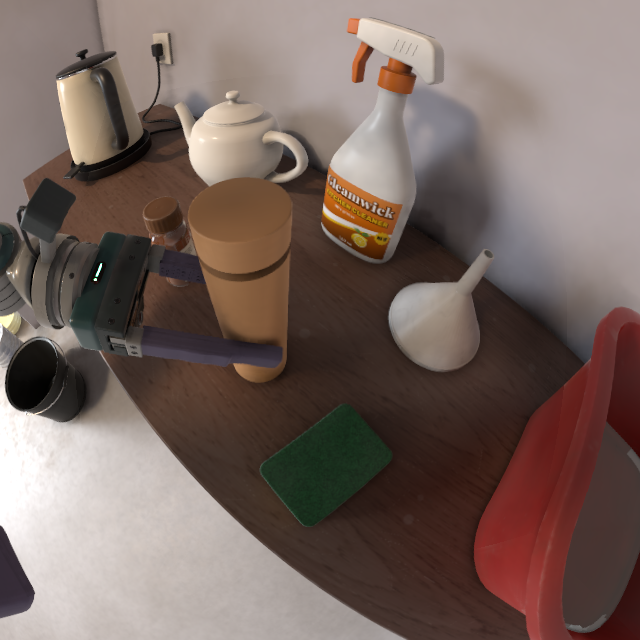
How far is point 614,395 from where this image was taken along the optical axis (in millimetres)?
248

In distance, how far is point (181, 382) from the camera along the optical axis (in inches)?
11.19

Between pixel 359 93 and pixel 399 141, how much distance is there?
6.10 inches

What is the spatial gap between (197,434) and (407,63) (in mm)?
375

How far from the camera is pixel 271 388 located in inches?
11.51

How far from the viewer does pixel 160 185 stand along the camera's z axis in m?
0.438

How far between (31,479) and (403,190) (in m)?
1.530

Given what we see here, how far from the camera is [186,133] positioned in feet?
1.344

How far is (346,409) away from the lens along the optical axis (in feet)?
0.842

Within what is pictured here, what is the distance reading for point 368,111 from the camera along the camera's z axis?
0.352 m

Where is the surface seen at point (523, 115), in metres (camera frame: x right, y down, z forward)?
(0.211, -0.212, 0.229)

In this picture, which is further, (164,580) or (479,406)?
(164,580)

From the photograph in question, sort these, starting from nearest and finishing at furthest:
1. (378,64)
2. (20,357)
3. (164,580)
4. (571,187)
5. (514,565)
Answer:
(514,565) → (571,187) → (378,64) → (164,580) → (20,357)

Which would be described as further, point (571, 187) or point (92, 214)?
point (92, 214)

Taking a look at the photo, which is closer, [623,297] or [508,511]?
[508,511]

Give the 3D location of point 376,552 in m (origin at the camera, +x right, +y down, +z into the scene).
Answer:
(0.050, 0.204, 0.221)

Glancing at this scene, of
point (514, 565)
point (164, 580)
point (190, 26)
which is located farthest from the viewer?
point (164, 580)

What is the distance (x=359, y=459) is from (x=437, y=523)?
0.109 m

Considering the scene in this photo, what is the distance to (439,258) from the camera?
1.331ft

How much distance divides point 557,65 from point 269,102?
436 millimetres

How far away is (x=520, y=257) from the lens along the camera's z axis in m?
0.343

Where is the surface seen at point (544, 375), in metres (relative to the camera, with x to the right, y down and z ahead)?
(0.287, 0.071, 0.327)

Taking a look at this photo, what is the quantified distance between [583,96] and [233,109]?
405 millimetres
